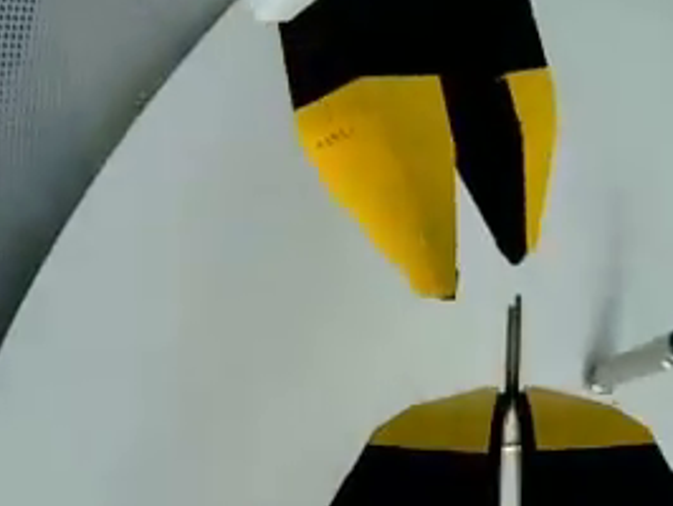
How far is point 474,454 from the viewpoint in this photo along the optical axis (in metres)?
0.084

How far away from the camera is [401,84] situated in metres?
0.096

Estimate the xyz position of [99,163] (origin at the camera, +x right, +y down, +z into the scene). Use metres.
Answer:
(-0.124, -0.039, 0.256)

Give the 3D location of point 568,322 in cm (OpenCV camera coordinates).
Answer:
(10.6, 3.5, 23.3)

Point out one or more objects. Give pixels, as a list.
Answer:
- cotter pin [509,388]

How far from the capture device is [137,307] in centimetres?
21.7

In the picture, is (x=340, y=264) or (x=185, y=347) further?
(x=340, y=264)

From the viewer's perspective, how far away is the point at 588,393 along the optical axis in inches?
8.69

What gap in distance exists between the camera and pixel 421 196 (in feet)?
0.328

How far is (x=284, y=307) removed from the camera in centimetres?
22.5

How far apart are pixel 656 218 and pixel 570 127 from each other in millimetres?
73

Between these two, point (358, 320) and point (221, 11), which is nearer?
point (358, 320)

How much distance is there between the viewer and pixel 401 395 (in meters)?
0.215

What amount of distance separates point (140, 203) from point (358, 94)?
169 millimetres

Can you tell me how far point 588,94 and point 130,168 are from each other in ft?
0.867

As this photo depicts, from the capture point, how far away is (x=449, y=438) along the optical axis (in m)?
0.091

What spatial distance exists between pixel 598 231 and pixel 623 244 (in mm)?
16
